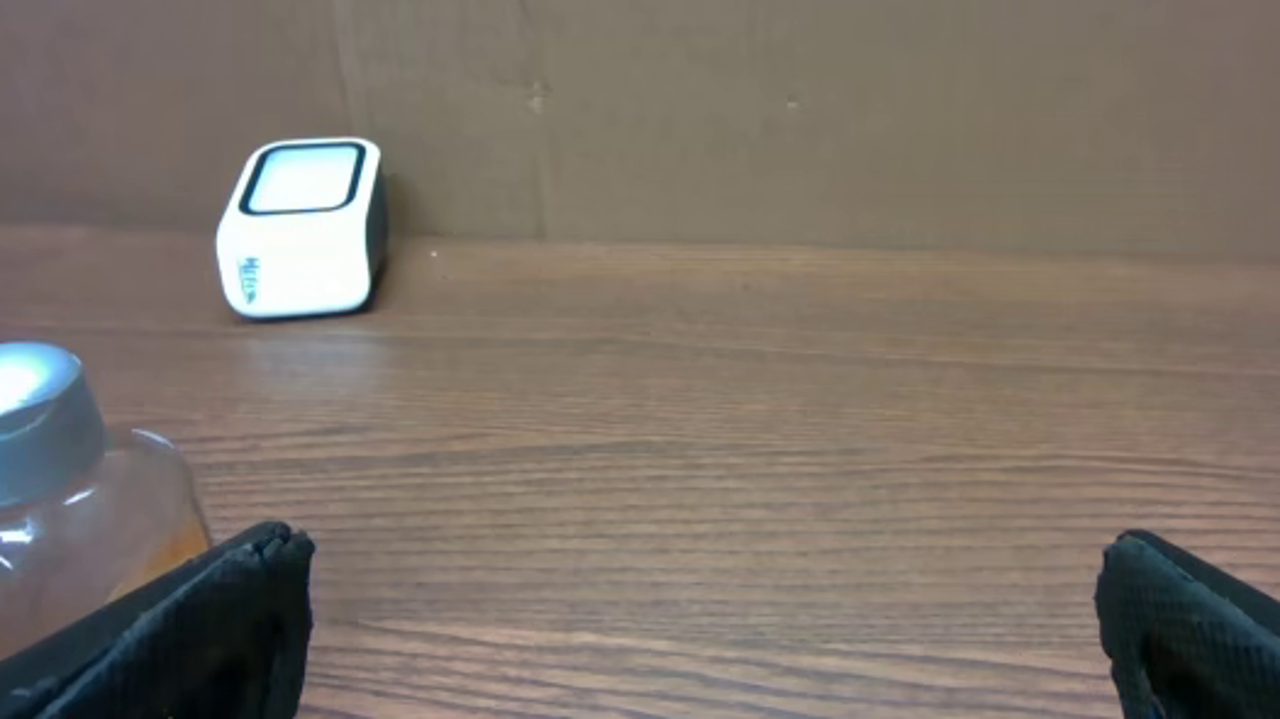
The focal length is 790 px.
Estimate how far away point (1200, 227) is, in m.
0.611
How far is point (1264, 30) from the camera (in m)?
0.546
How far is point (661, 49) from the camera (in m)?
0.579
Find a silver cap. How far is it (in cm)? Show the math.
Pixel: (28, 430)
Edges: (26, 342), (26, 500)
Apparent size = 500 − 342 = 158 px
Physical size ≈ 3.5 cm
Distance from the camera = focal length × physical size / apparent size = 790 × 3.5 / 158 = 17.5 cm
